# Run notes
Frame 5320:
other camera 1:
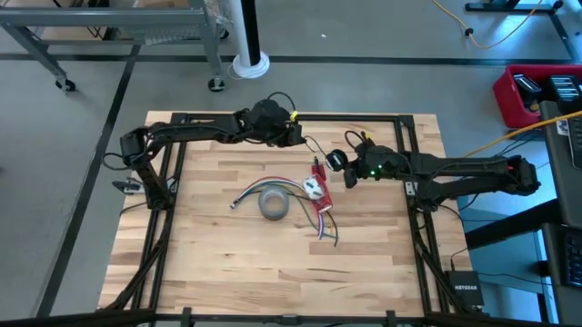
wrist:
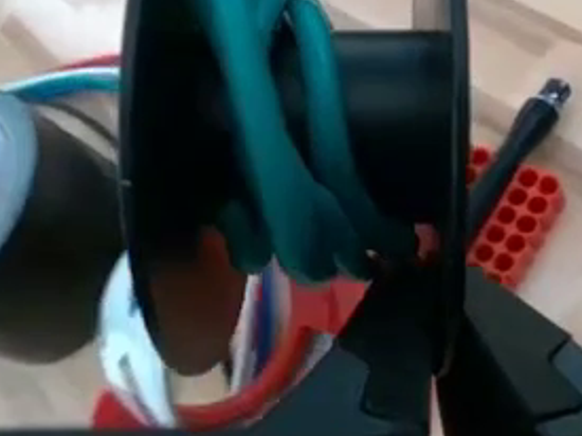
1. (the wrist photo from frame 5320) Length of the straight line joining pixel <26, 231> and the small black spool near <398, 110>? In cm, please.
approximately 21.5 centimeters
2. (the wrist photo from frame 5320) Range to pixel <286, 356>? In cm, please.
approximately 25.6 centimeters
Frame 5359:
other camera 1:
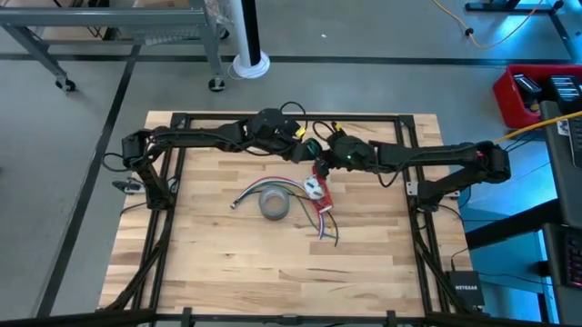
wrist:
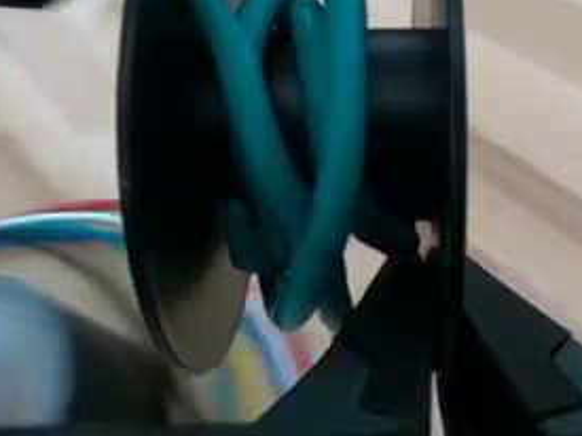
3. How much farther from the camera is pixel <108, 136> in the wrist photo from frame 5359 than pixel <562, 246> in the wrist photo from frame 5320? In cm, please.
15.0 centimeters
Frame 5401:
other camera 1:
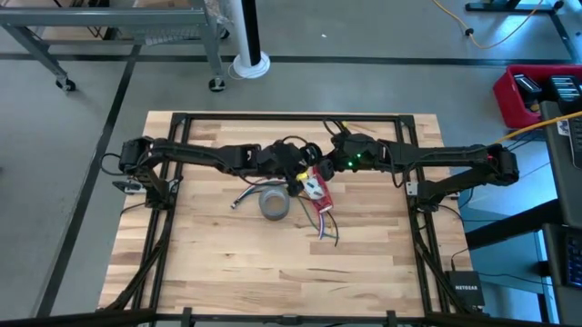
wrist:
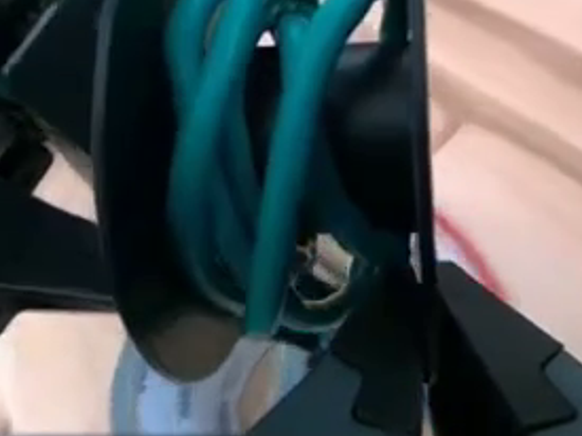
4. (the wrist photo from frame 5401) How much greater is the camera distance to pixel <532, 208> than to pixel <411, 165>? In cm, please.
approximately 22.3 centimeters
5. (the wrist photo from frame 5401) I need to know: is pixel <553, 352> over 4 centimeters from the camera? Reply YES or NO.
YES
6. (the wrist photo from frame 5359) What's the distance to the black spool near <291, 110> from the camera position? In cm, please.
approximately 9.7 centimeters
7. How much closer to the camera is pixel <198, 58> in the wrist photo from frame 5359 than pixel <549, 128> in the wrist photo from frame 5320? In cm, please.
14.8 centimeters
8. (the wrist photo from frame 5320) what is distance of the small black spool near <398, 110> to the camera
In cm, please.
approximately 9.5 centimeters
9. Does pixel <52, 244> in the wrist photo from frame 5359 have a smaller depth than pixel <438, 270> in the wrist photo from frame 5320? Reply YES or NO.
NO
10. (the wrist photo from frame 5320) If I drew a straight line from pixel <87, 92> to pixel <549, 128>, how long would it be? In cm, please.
approximately 26.3 centimeters
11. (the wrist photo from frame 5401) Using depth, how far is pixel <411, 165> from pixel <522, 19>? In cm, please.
approximately 31.2 centimeters
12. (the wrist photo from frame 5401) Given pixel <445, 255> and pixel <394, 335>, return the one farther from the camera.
pixel <445, 255>
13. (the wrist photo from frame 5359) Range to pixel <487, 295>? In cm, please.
approximately 8.5 centimeters
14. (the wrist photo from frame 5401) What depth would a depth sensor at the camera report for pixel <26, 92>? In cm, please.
approximately 13.0 centimeters
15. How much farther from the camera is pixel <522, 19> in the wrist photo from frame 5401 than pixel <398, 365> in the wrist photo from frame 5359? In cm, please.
29.8 centimeters
